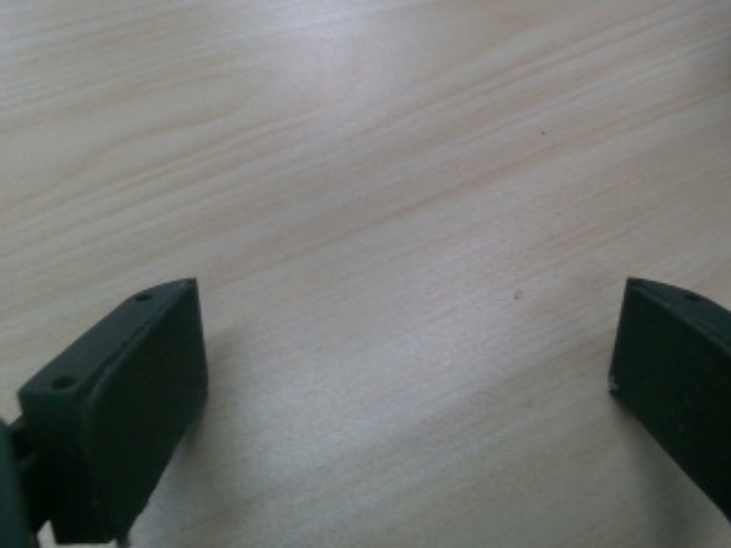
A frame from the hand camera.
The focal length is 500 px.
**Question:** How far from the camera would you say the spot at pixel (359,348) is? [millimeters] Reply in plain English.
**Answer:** Estimated at 108 millimeters.

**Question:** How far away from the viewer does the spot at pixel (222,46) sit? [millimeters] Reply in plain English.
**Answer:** That's 151 millimeters.

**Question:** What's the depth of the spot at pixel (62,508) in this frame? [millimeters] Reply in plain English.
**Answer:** The depth is 60 millimeters.

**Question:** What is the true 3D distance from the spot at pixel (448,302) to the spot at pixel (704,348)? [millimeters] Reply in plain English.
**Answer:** I'd say 52 millimeters.

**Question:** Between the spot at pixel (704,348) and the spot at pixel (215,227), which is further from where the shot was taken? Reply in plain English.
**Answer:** My answer is the spot at pixel (215,227).

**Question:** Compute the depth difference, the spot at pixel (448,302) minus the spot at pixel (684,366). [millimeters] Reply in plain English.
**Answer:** Roughly 39 millimeters farther from the camera.

